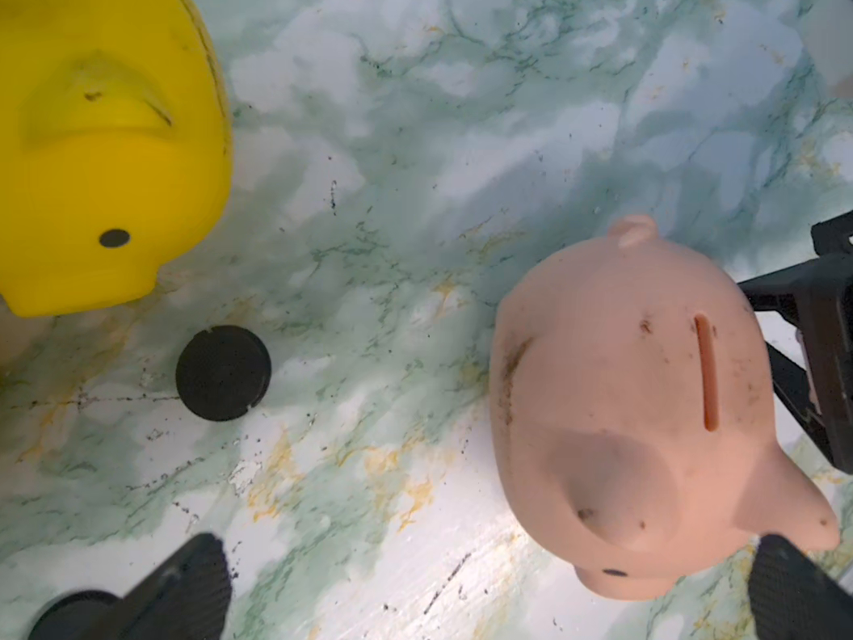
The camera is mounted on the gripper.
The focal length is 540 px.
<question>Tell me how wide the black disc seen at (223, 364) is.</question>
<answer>Looks like 0.035 metres.</answer>
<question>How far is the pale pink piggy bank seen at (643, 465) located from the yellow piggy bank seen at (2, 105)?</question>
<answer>Straight line: 0.178 metres.</answer>
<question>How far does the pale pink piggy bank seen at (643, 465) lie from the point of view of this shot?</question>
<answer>Depth: 0.144 metres.</answer>
